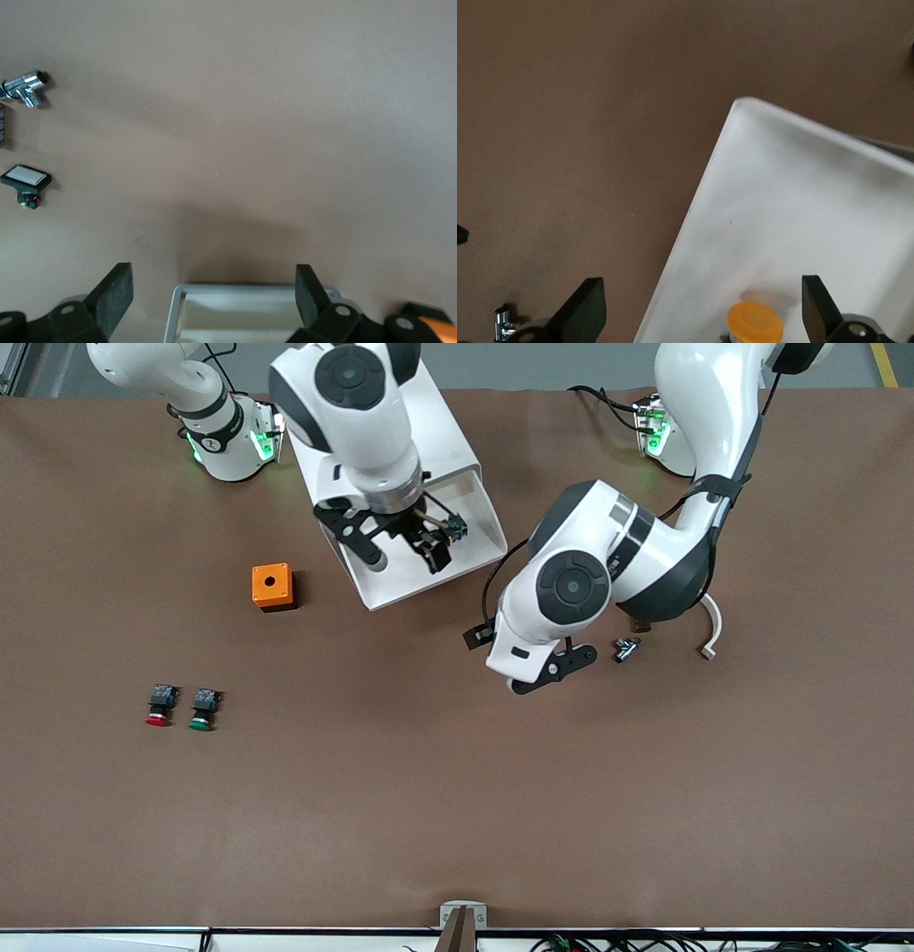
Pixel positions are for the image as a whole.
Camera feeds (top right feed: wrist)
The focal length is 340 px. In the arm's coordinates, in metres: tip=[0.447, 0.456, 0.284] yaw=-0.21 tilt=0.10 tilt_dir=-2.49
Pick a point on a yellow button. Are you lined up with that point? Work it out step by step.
Yellow button: pixel (754, 326)
Going straight down, the gripper lands at: (715, 229)
Offset right in the image ≈ 0.027 m
Offset up in the image ≈ -0.058 m
Image right, in the arm's axes = (cos(yaw), sin(yaw)) = (cos(-0.21), sin(-0.21)) = (0.978, -0.208)
Image up, in the arm's axes = (-sin(yaw), cos(yaw)) = (0.208, 0.978)
Move = offset right × image right + offset up × image up = 0.027 × (0.978, -0.208) + (-0.058) × (0.208, 0.978) = (0.014, -0.062) m
Goal = tip + move = (0.447, 0.456) + (0.014, -0.062) = (0.461, 0.394) m
Length of the move = √(0.014² + (-0.062)²) = 0.064 m
Lined up (within 0.02 m)? 0.064 ≥ 0.02, so no
